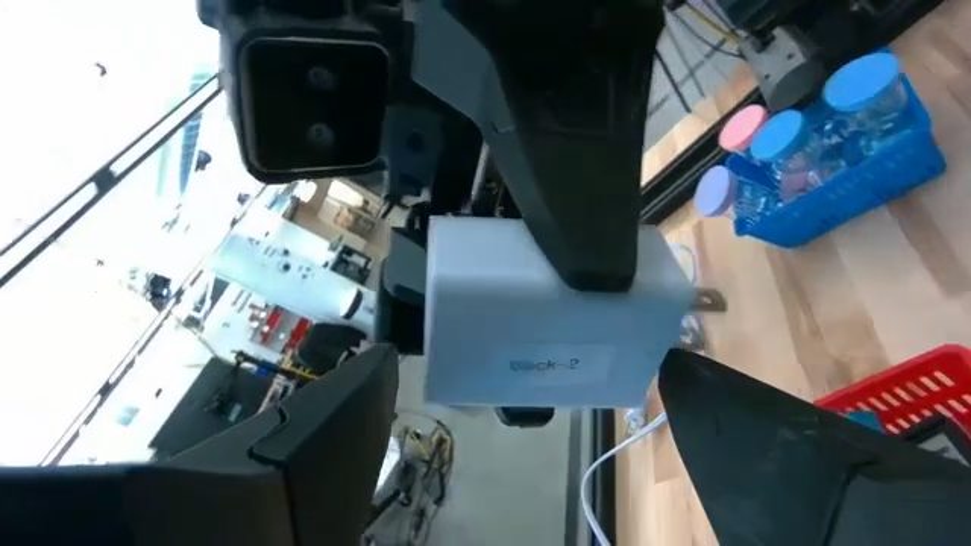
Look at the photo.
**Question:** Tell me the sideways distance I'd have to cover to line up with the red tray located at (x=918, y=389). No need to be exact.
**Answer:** 24 cm to the right

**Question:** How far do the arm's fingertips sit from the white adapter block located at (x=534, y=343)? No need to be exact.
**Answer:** 1 cm

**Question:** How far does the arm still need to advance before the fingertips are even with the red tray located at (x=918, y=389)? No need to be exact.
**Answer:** 15 cm

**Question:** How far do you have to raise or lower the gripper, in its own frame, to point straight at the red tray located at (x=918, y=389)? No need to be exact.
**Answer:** 11 cm down

